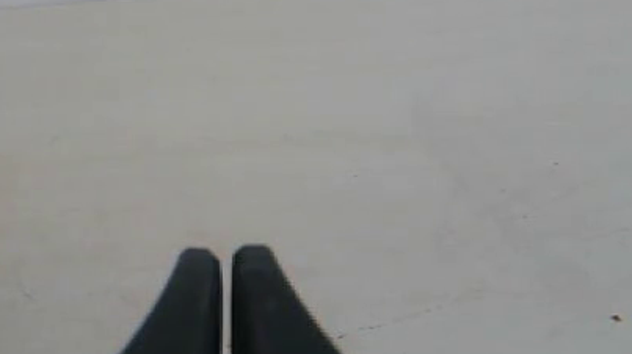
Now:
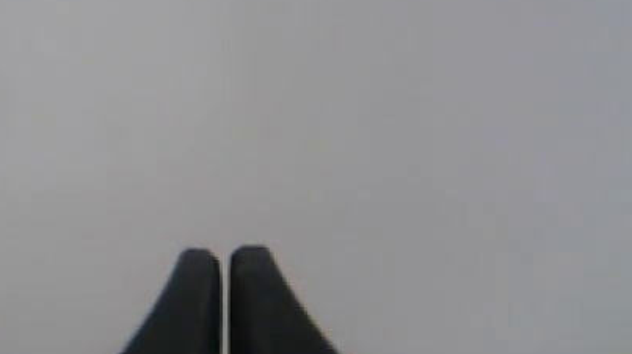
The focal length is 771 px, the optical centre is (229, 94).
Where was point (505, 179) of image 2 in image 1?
out of view
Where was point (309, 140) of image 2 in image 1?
out of view
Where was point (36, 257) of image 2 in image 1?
out of view
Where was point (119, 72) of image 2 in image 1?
out of view
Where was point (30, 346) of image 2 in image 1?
out of view
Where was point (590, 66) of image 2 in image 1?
out of view
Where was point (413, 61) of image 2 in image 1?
out of view
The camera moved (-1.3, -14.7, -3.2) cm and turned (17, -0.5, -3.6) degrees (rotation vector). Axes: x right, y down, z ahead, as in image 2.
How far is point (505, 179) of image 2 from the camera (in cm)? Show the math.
Same point in image 1: out of view, so can't triangulate
Depth ≈ 64.8 cm
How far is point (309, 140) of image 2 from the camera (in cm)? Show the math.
Same point in image 1: out of view, so can't triangulate
Depth ≈ 64.1 cm
